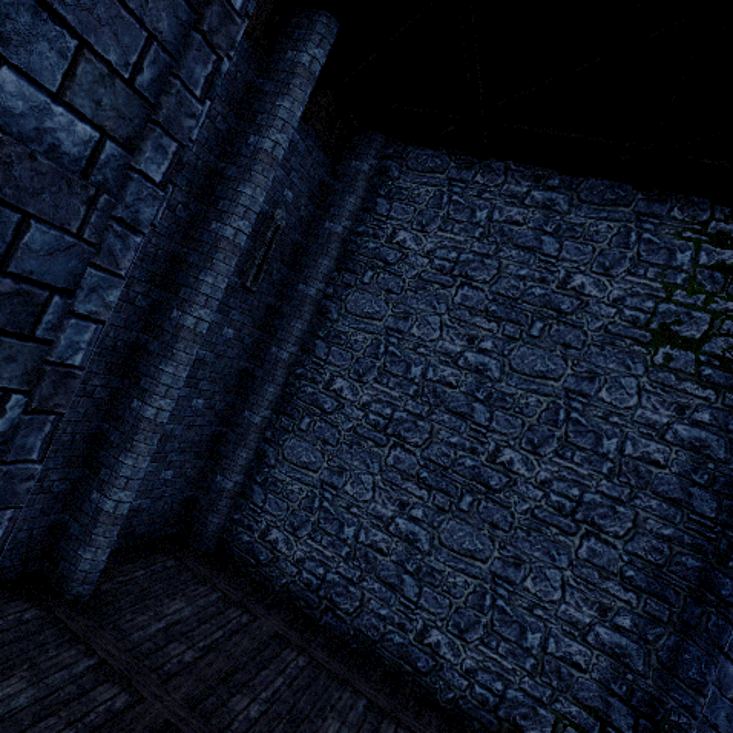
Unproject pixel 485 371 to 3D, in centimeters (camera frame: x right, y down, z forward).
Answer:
(221, 6, 966)

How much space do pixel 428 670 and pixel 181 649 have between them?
14.5ft

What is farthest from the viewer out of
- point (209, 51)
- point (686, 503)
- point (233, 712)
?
point (686, 503)

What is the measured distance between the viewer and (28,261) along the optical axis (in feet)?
4.67

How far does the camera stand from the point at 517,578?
29.8 feet

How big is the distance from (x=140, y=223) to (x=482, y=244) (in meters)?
9.01

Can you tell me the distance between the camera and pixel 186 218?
7.24 meters

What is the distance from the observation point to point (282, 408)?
35.1ft

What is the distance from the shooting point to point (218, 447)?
418 inches

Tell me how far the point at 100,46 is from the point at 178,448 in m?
8.94

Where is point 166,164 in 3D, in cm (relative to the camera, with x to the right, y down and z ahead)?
(-77, -77, 175)

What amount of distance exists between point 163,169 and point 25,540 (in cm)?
737

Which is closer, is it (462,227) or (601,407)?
(601,407)

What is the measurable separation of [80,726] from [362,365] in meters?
7.00

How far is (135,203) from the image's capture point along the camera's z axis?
1695mm

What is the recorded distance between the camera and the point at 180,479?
9.90 metres

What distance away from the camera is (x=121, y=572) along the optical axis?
8401mm

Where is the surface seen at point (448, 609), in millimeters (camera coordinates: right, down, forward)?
(1393, 4270, 9323)

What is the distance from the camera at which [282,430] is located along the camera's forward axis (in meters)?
10.6

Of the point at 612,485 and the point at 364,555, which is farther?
the point at 364,555

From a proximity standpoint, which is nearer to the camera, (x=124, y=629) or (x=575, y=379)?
(x=124, y=629)

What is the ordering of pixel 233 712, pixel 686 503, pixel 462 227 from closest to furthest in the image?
1. pixel 233 712
2. pixel 686 503
3. pixel 462 227

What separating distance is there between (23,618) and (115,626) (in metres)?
1.24
